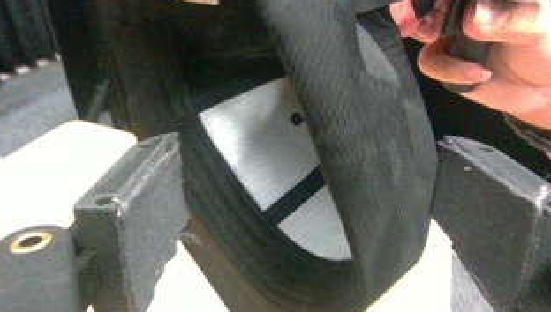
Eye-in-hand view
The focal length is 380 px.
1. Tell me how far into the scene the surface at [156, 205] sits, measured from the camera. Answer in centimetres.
8.5cm
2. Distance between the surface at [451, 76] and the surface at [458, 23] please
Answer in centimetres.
5.4cm
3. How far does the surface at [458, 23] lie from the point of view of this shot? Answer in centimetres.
22.2cm
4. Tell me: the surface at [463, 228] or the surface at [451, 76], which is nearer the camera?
The surface at [463, 228]
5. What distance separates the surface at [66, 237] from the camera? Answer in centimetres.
6.7cm
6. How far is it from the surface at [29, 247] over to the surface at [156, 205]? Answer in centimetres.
2.6cm
